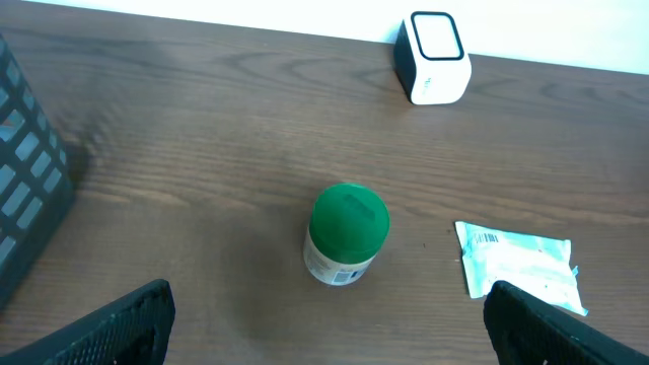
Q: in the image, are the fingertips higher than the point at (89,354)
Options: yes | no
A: yes
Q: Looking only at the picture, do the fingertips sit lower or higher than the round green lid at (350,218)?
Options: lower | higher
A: lower
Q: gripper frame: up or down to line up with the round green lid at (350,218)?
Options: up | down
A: down
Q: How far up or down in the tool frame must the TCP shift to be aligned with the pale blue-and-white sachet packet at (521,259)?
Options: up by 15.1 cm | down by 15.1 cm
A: down by 15.1 cm
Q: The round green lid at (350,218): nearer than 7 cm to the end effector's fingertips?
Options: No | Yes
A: No
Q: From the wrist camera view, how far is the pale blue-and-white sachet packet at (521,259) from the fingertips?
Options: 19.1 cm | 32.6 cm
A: 32.6 cm
